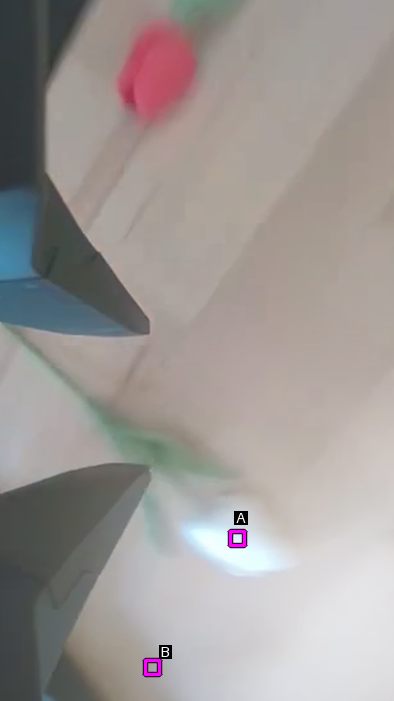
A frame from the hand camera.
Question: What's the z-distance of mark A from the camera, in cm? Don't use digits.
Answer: Twenty-one centimetres.

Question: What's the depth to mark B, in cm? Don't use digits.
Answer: Twenty-two centimetres.

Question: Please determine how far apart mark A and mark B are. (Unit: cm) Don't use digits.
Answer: Nine centimetres.

